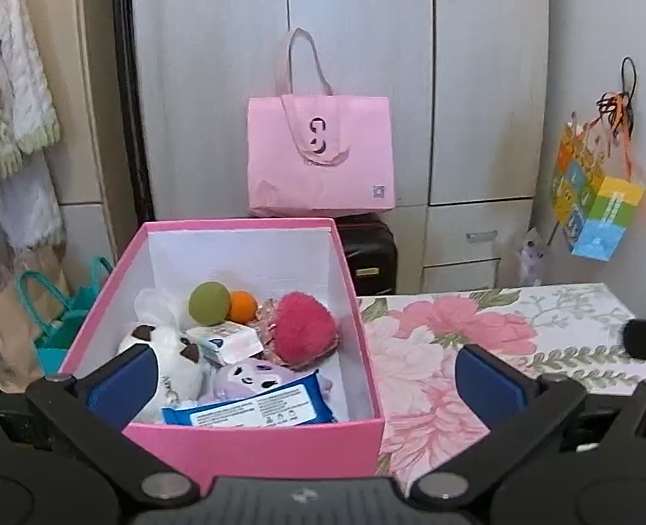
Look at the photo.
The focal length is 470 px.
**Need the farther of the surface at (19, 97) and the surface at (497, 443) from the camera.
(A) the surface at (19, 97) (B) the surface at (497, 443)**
(A) the surface at (19, 97)

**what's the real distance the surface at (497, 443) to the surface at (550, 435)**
1.1 centimetres

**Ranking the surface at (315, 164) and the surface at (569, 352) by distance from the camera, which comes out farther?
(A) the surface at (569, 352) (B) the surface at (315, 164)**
(B) the surface at (315, 164)

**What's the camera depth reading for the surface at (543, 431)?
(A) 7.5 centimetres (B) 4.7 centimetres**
(A) 7.5 centimetres

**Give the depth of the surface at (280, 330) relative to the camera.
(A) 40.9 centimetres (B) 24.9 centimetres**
(A) 40.9 centimetres

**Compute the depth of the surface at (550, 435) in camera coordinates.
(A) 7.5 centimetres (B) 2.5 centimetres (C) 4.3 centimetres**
(A) 7.5 centimetres

